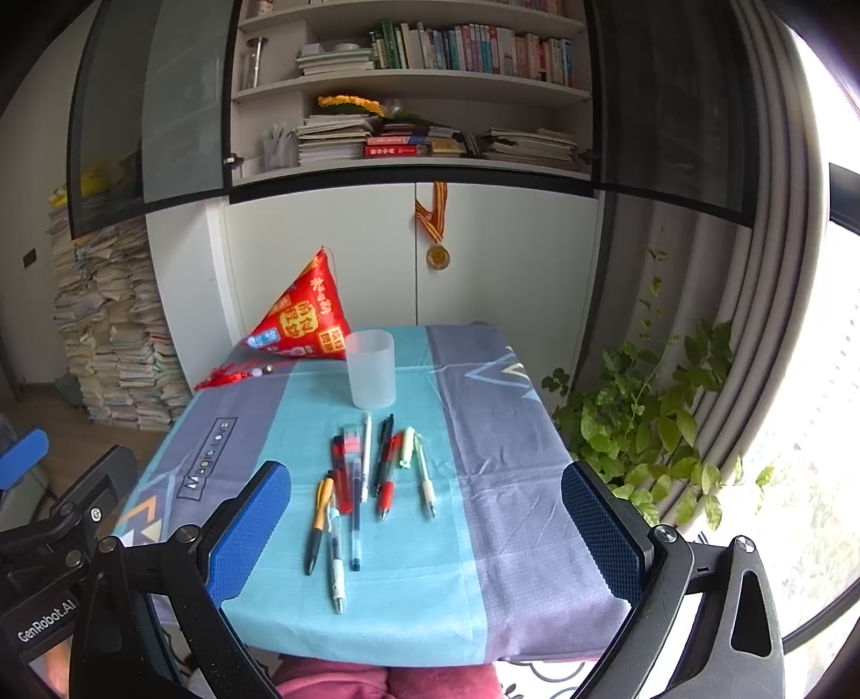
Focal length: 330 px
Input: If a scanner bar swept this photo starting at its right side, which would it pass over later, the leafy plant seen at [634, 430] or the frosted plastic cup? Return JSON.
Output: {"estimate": "the frosted plastic cup"}
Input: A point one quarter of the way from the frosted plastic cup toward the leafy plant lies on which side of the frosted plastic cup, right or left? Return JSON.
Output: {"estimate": "right"}
